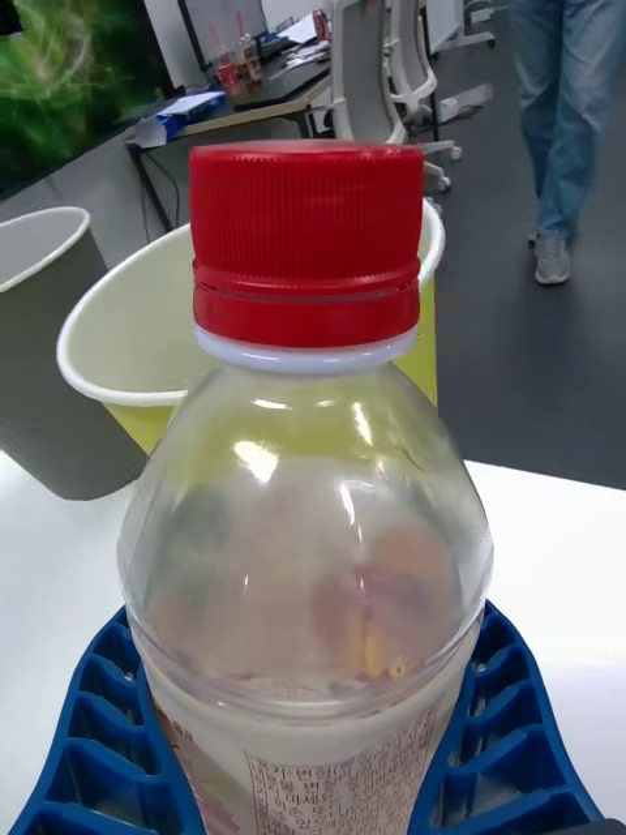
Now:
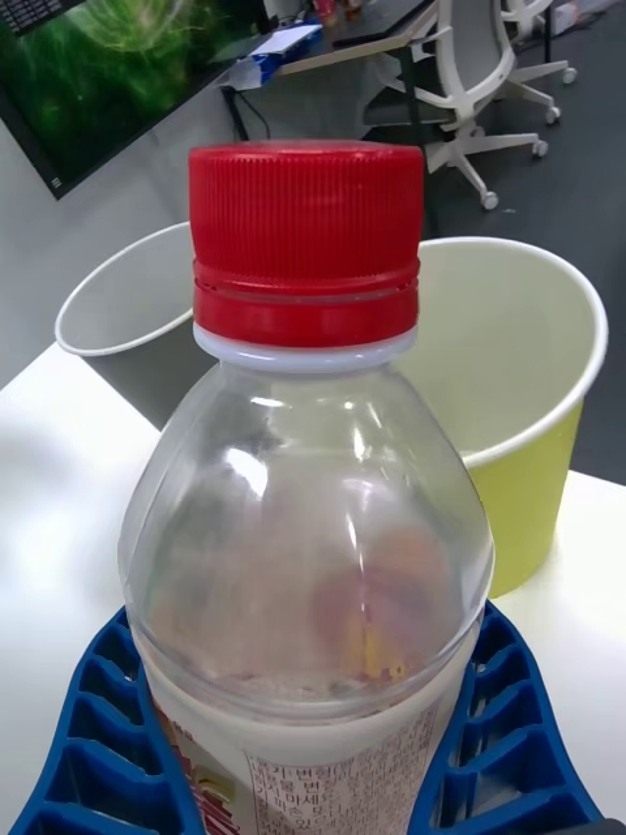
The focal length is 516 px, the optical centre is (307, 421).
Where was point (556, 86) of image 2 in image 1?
[444, 161]
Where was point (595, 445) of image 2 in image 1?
hidden
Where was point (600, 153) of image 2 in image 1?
[487, 215]
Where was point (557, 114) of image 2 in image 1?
[448, 183]
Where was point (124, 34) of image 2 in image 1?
[17, 82]
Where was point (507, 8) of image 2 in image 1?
[396, 91]
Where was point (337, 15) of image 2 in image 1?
[239, 87]
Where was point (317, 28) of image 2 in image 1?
[220, 94]
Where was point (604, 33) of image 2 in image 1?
[481, 123]
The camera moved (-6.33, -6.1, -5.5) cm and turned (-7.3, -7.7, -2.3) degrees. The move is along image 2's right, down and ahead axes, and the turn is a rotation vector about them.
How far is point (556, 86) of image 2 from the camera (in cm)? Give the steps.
Same point in image 1: (444, 161)
Lens distortion: too large to triangulate
Estimated depth ≈ 259.2 cm
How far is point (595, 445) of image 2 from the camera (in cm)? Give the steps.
Same point in image 1: hidden, so can't triangulate
Estimated depth ≈ 125.7 cm
